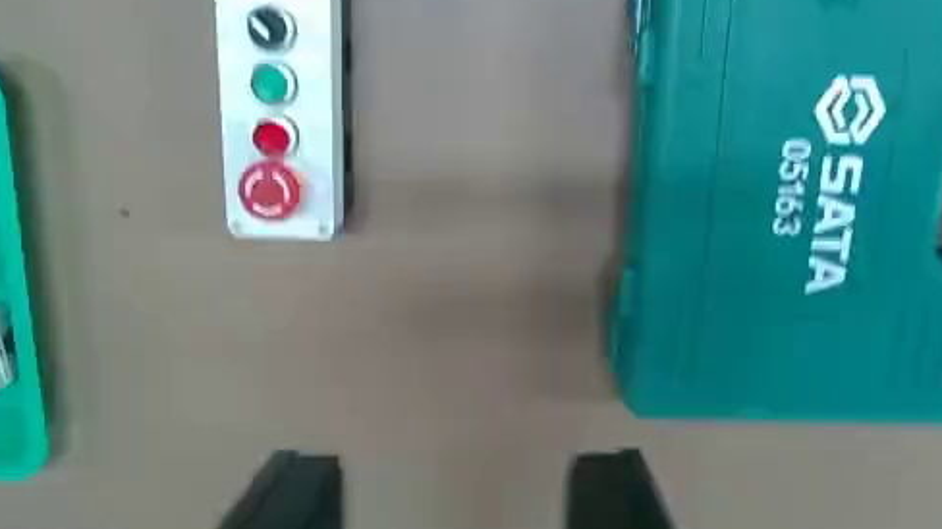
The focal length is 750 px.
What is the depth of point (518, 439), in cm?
61.1
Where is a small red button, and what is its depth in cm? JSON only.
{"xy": [275, 138], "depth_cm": 46.7}
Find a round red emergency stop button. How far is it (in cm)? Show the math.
Pixel: (271, 194)
Endpoints: (238, 190), (300, 190)
Span in the image = 300 - 238 = 62 px
Actual span ≈ 3.9 cm
Depth = focal length * actual span / span in the image = 750 * 3.9 / 62 = 47.2 cm
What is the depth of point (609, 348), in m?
0.588
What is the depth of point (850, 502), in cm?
62.8
